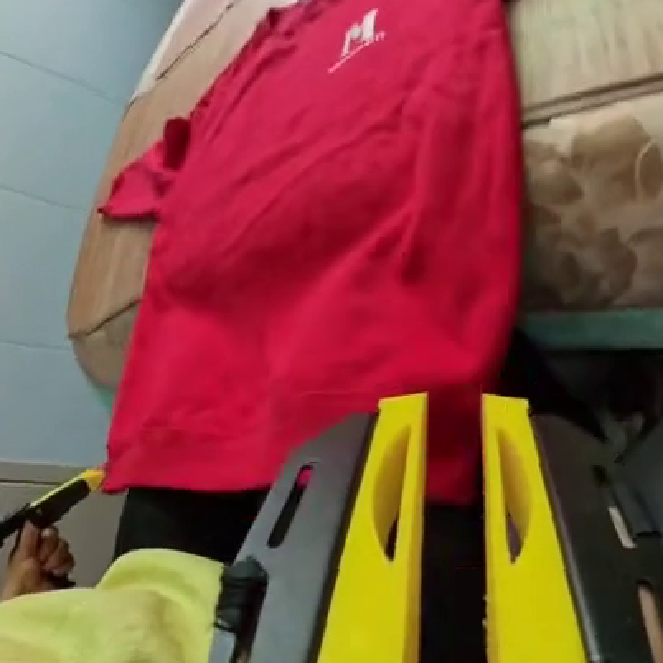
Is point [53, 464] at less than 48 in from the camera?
no

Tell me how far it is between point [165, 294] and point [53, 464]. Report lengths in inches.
58.6 in

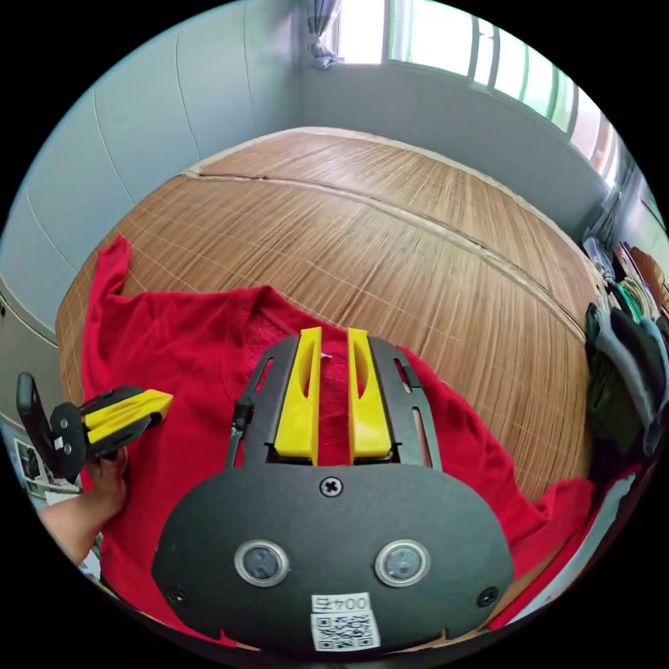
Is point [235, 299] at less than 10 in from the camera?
yes

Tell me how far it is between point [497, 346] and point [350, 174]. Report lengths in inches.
19.2 in

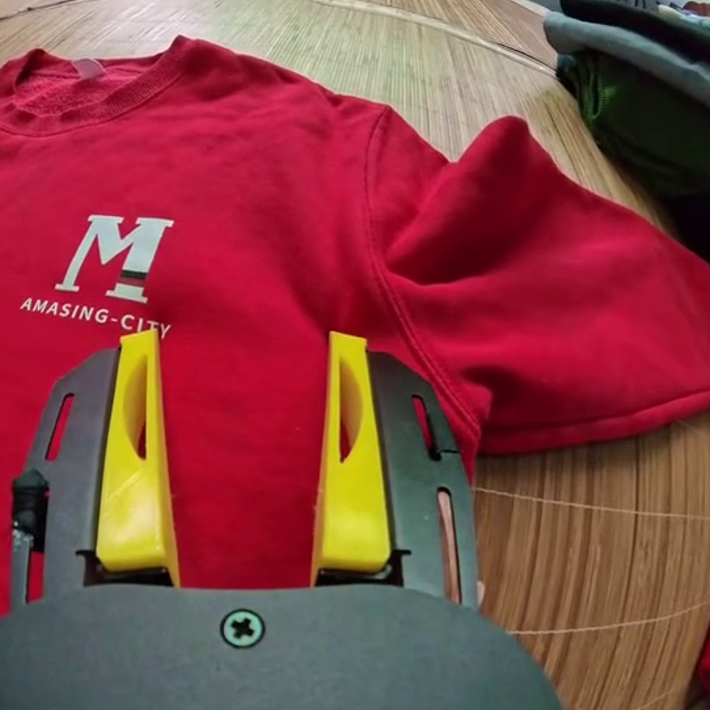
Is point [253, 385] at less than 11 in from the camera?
yes

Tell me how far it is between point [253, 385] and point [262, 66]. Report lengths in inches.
10.7 in

